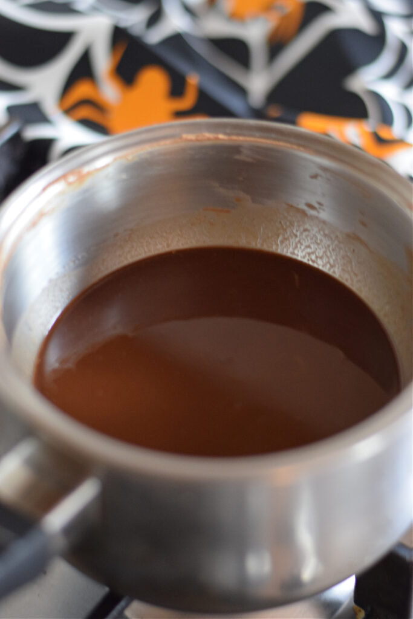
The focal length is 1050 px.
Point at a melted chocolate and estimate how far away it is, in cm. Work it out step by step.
Location: (217, 353)
Edges: (39, 353), (393, 356)
Span in the image = √((393 − 39)² + (356 − 353)²) = 354 px
Physical span ≈ 14.5 cm
Depth = focal length × physical span / span in the image = 1050 × 14.5 / 354 = 43.0 cm
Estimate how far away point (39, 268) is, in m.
0.419
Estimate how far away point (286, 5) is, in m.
0.623
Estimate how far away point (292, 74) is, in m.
0.614
